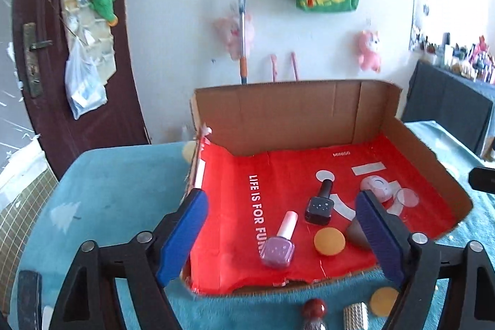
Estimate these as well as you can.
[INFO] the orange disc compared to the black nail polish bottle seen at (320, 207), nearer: orange disc
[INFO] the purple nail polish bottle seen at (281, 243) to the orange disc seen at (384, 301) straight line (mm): 138
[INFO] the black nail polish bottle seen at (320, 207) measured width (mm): 31
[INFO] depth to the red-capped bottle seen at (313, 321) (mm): 149
